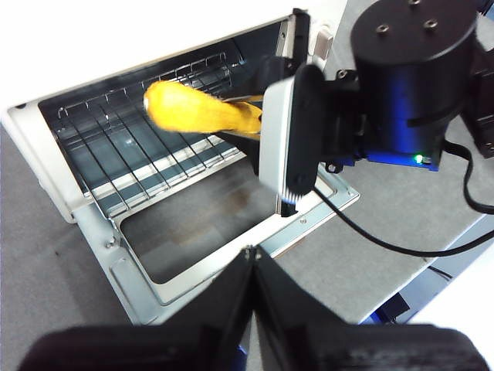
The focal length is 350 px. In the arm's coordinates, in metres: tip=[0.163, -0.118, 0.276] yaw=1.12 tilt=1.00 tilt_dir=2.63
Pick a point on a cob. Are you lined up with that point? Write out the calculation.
Cob: pixel (194, 112)
Spot straight below the gripper: below the picture
Gap right in the picture ~ -0.034 m
Gap up in the picture ~ 0.119 m
Picture right, in the arm's axes = (cos(yaw), sin(yaw)) = (cos(1.12), sin(1.12)) = (0.436, 0.900)
Picture up, in the arm's axes = (-sin(yaw), cos(yaw)) = (-0.900, 0.436)
Move = gap right * picture right + gap up * picture up = -0.034 * (0.436, 0.900) + 0.119 * (-0.900, 0.436) = (-0.122, 0.021) m
Target = tip + move = (0.163, -0.118) + (-0.122, 0.021) = (0.041, -0.097) m
Length of the move = sqrt((-0.122)**2 + 0.021**2) = 0.124 m
Lined up (within 0.02 m)? 0.124 >= 0.02, so no
